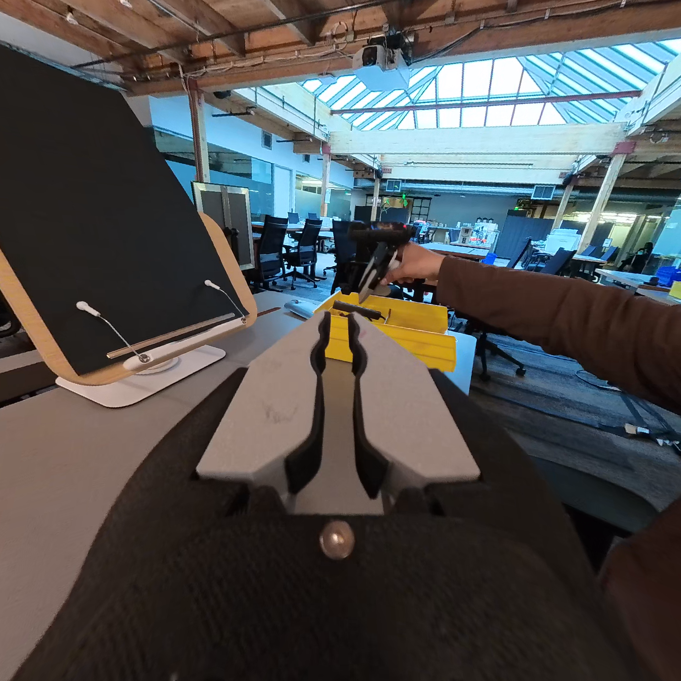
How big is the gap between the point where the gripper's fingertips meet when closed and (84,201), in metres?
0.449

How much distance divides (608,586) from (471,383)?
1952 mm

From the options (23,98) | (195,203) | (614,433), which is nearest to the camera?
(23,98)

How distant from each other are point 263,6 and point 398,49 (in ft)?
6.821

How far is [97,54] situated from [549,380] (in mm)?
7979

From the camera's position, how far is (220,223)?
1.024m

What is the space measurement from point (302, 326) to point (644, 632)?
0.392 metres

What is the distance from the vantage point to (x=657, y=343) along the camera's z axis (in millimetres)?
350

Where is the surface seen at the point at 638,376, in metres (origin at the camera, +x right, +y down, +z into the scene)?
(0.389, 0.047, 0.373)

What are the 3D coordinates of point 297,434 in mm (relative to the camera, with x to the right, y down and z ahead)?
(-11, 24, 73)

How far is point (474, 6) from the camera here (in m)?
3.086

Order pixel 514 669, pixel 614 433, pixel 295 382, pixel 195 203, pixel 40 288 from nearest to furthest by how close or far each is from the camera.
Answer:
pixel 514 669 → pixel 295 382 → pixel 40 288 → pixel 195 203 → pixel 614 433

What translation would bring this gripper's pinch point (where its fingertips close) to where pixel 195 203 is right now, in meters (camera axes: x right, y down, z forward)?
(-0.473, -0.434, 0.784)

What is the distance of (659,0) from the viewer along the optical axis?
2.588 m

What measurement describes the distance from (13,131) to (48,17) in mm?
6960

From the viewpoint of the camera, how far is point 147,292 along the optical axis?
415 millimetres

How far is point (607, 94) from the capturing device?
4608 millimetres

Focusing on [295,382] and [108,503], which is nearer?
[295,382]

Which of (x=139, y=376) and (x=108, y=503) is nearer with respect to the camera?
(x=108, y=503)

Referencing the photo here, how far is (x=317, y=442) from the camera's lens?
75 millimetres

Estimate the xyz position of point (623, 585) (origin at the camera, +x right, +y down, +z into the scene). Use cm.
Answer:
(27.7, 24.0, 28.0)

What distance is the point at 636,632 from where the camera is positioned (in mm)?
244

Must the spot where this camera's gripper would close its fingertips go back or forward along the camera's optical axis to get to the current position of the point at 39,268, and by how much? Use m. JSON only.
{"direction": "forward", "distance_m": 0.169}

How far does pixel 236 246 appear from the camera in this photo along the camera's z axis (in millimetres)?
1072

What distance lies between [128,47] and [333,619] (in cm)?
773.7

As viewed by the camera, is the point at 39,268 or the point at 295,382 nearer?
the point at 295,382

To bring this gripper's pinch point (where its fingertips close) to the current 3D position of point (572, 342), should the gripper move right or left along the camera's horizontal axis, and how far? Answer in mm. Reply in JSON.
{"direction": "right", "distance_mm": 345}
